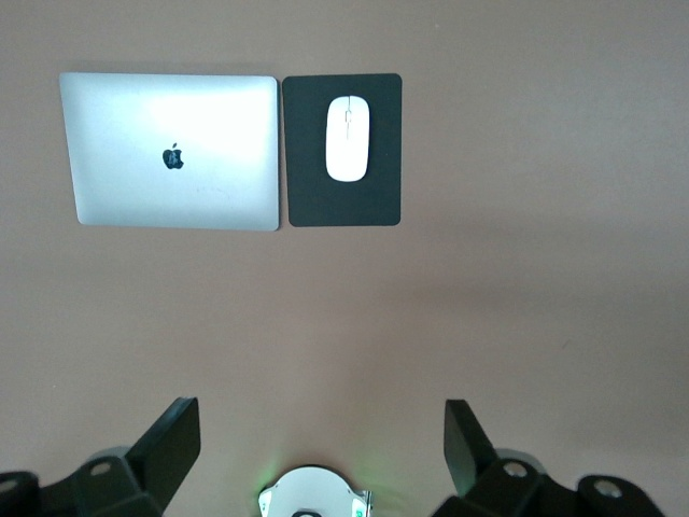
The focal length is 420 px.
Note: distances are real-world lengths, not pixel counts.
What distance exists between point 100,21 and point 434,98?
463mm

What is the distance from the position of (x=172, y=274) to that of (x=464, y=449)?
1.971 ft

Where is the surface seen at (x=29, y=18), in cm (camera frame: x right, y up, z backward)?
(-42.8, 32.8, -55.9)

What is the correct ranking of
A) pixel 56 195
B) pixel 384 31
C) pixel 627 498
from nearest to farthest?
pixel 627 498
pixel 384 31
pixel 56 195

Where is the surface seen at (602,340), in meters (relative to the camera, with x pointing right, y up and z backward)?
(0.398, -0.122, -0.648)

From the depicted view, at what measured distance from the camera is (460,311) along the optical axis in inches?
25.31

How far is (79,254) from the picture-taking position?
637 mm

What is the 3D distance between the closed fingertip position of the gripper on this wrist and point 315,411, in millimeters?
562

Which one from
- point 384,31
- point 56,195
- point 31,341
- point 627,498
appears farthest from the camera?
point 31,341

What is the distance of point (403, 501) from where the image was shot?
732mm

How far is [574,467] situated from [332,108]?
0.708 m

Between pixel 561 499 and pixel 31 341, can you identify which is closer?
pixel 561 499

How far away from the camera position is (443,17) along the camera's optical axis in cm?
54.5

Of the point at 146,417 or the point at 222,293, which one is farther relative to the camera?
the point at 146,417

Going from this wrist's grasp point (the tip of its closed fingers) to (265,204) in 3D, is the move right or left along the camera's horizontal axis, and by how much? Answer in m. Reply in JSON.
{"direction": "left", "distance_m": 0.109}

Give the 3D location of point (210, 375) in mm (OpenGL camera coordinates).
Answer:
(-225, -184, -681)

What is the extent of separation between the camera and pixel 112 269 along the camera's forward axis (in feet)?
2.104

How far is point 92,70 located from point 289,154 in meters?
0.293

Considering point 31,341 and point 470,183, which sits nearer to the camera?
point 470,183

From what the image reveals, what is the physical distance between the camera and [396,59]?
559 mm

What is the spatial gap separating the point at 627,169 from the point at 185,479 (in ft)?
2.850

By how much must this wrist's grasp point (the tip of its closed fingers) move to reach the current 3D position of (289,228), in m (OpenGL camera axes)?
(-0.077, 0.113, -0.454)

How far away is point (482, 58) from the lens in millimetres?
555

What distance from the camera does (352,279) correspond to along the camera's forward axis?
0.635m

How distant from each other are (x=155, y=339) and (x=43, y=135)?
341 millimetres

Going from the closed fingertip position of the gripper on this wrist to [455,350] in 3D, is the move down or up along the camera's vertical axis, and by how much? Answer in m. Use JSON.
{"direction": "down", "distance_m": 0.076}

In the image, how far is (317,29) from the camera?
1.814 ft
